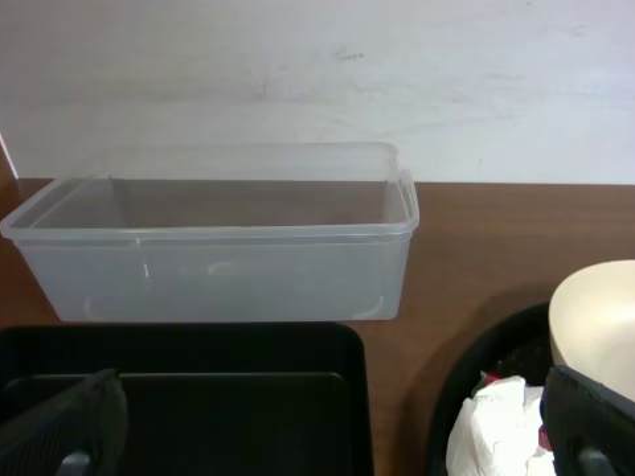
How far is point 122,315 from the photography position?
361mm

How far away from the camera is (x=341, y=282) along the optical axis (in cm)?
33.1

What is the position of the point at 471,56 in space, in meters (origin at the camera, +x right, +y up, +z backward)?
(0.189, 0.223, -0.516)

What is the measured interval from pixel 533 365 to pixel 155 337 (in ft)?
0.895

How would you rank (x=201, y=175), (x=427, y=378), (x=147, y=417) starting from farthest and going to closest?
(x=201, y=175)
(x=427, y=378)
(x=147, y=417)

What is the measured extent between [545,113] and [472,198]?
0.144 metres

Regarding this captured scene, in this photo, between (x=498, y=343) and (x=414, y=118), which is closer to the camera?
(x=498, y=343)

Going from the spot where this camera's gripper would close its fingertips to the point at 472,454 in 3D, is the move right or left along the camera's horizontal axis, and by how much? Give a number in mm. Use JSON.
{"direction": "right", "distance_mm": 75}

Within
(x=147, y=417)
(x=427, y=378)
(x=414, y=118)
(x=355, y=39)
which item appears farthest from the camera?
(x=414, y=118)

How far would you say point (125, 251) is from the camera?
0.317 m

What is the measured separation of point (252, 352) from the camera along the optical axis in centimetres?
30.1

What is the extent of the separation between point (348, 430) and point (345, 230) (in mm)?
130

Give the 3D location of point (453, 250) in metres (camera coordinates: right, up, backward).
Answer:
(0.146, -0.013, -0.454)

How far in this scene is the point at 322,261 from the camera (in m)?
0.316

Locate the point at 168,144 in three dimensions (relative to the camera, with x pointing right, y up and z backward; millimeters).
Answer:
(-211, 133, -620)

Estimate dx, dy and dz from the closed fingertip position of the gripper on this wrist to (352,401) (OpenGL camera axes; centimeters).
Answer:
(2.0, -7.5, -18.9)

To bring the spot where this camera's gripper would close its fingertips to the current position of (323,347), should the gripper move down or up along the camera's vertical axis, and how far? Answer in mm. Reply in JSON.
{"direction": "down", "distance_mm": 40}

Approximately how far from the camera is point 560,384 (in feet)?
0.281

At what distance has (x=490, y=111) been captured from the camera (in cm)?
54.9

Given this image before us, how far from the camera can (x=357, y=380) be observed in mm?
278

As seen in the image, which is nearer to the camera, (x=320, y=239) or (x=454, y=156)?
(x=320, y=239)

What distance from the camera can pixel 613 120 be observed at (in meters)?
0.538

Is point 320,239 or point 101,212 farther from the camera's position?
point 101,212

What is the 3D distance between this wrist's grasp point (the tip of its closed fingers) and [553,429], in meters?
0.048

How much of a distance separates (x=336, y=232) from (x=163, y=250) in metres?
0.126

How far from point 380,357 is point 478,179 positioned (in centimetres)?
37.2

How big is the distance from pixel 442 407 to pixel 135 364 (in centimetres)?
21.6
